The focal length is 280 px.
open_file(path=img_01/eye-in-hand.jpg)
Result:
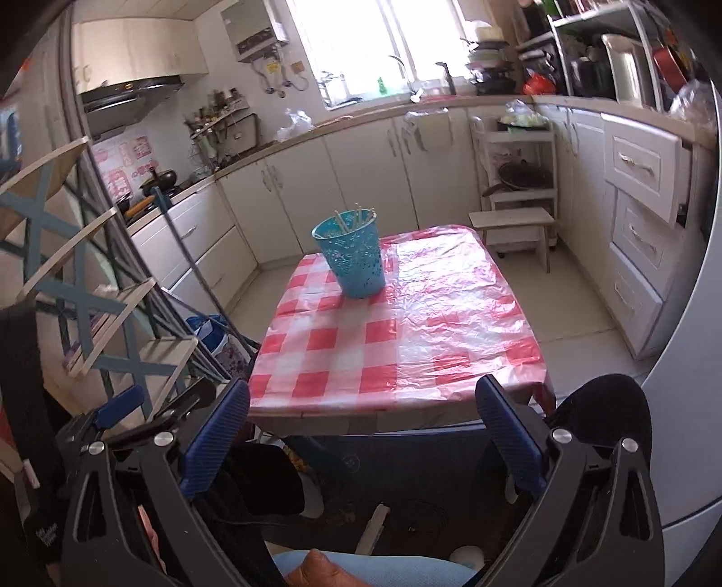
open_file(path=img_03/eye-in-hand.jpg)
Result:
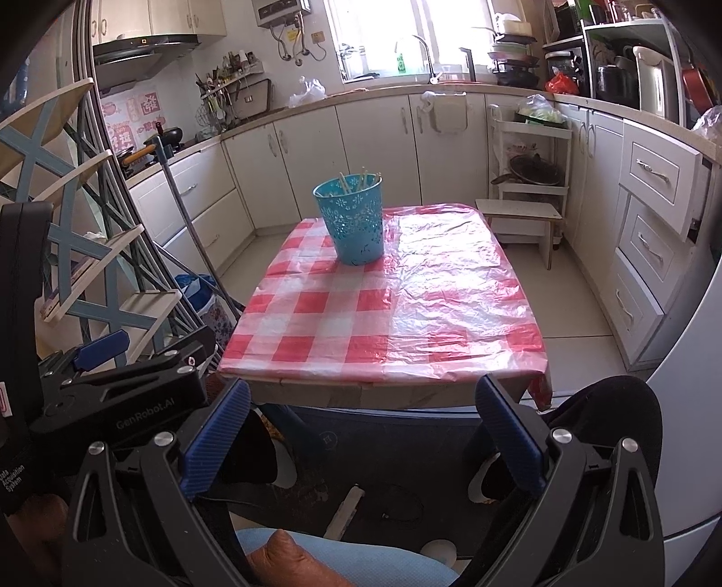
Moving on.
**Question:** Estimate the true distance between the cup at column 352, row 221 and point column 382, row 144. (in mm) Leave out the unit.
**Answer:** 1014

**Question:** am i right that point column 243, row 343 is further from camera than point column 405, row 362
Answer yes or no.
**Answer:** Yes.

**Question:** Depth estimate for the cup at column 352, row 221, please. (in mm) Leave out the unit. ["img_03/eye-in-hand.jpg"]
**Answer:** 492

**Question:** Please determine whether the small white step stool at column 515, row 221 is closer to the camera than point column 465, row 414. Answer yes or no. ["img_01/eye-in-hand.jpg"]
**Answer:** No.

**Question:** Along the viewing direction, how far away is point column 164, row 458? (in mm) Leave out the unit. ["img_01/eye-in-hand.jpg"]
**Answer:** 56

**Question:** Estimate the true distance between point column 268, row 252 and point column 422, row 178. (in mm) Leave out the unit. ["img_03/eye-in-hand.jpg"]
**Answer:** 997

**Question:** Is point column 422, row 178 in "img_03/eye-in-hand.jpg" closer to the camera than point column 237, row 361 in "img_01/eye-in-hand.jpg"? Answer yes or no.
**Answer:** No.

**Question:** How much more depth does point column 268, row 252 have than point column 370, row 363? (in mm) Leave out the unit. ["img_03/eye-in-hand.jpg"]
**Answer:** 1253

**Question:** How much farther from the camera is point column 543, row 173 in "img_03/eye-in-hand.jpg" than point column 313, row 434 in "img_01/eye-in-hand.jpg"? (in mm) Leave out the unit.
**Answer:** 552

